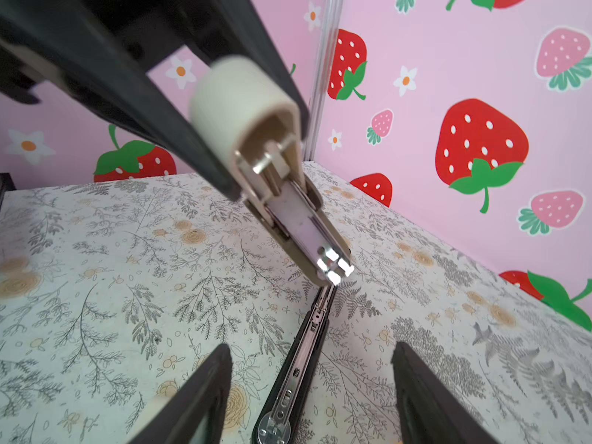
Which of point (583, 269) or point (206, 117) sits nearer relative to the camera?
point (206, 117)

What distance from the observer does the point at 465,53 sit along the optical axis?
19.06 inches

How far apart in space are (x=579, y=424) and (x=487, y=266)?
29.9 cm

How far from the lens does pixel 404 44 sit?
577 mm

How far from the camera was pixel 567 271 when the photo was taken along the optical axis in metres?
0.419

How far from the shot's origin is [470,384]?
0.950ft

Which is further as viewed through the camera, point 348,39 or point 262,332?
point 348,39

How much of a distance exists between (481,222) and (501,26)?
35.3 cm

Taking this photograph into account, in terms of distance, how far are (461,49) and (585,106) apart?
235mm

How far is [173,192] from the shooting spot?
21.54 inches

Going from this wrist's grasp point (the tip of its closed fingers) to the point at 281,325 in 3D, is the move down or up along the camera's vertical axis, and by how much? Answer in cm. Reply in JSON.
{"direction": "down", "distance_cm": 7.5}

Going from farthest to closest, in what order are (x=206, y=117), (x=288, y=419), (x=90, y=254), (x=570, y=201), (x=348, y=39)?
(x=348, y=39) → (x=570, y=201) → (x=90, y=254) → (x=288, y=419) → (x=206, y=117)

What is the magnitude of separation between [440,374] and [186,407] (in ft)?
1.090

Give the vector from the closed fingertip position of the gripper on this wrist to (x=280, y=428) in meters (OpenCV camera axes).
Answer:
(-0.018, 0.115, 0.120)

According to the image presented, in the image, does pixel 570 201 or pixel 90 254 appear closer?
pixel 90 254

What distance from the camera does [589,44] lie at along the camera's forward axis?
0.353m

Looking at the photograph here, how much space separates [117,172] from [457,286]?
0.755 m

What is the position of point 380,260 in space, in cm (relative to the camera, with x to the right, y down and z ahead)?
(15.9, 6.7, 46.1)

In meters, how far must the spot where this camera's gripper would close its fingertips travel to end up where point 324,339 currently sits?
0.235

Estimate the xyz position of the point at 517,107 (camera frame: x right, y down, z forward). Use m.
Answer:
(0.416, -0.201, 0.434)

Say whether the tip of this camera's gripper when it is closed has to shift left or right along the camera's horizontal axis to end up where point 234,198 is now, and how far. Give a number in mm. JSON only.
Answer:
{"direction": "left", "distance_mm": 22}

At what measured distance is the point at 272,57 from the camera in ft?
0.206

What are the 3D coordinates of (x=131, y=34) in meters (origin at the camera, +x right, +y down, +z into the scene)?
(-0.061, -0.065, 0.095)

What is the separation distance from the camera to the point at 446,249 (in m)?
0.529

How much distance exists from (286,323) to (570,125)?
55.1 cm

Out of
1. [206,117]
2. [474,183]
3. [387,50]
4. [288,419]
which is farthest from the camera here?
[387,50]

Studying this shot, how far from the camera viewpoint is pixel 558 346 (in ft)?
1.155
